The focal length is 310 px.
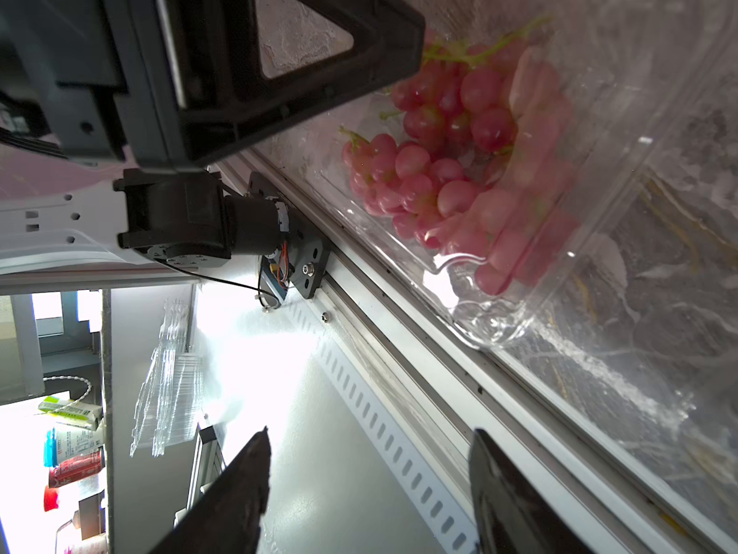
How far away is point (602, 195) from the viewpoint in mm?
153

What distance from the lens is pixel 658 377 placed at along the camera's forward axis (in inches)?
5.60

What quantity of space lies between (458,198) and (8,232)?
13.35 inches

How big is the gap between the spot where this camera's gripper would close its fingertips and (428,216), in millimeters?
100

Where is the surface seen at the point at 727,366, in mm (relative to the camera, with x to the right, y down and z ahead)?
(144, 34, 127)

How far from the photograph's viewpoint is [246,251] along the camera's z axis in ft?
1.12

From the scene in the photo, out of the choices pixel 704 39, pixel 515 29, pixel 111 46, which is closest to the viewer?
pixel 111 46

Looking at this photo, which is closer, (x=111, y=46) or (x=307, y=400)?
(x=111, y=46)

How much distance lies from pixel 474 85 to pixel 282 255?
0.27m

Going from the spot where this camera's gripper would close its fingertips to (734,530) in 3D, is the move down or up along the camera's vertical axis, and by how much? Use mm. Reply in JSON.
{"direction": "down", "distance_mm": 46}

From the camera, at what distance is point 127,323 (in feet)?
2.32

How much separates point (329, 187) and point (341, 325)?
0.13 metres

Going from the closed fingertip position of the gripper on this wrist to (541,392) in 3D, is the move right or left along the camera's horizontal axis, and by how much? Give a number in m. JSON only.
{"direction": "right", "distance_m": 0.099}

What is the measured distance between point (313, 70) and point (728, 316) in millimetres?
179

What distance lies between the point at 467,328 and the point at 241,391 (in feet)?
1.45

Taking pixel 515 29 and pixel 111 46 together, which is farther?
pixel 515 29

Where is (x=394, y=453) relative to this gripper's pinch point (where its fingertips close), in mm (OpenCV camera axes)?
(22, 89, 169)

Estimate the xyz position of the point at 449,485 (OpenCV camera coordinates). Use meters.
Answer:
(0.058, 0.139, 0.227)

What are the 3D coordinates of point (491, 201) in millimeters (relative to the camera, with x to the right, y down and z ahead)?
(55, -32, 140)

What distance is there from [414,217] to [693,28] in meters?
0.13

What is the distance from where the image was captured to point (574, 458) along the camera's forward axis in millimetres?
168

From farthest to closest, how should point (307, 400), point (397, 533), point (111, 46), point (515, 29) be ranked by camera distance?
point (307, 400) > point (397, 533) > point (515, 29) > point (111, 46)

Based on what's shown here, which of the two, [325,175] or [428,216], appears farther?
[325,175]

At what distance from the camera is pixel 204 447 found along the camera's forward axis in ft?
2.02

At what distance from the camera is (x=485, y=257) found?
145 mm

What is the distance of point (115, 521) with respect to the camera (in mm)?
1032

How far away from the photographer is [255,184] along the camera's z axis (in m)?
0.42
